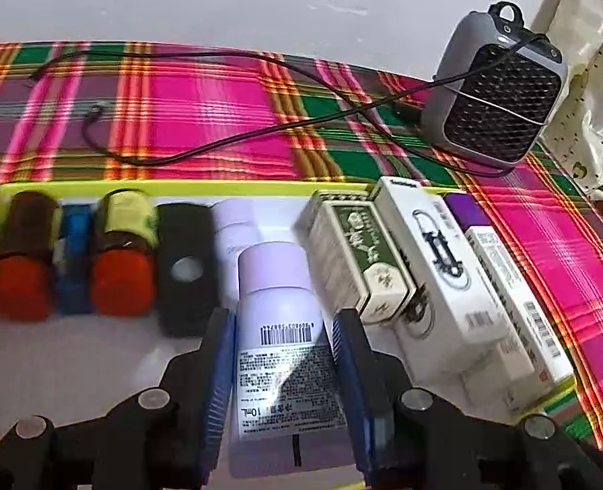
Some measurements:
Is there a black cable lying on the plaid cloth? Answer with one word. Yes
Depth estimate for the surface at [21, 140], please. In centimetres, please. 23.2 cm
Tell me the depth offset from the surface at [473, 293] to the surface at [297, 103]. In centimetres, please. 15.9 cm
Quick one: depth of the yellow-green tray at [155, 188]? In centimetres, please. 19.4 cm
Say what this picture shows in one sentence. A black gripper is positioned around a lilac bottle in a tray of small bottles and boxes, which sits on a colourful plaid cloth.
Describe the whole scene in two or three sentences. A tray with a yellow-green rim sits on a bright plaid cloth and holds lilac bottles, dark containers with red ends, a black object and several small boxes. The black fingers of a gripper are on either side of a lilac bottle at the front. Behind the tray, a grey and black device with a grille stands near a pale wall, and a black cable runs across the cloth.
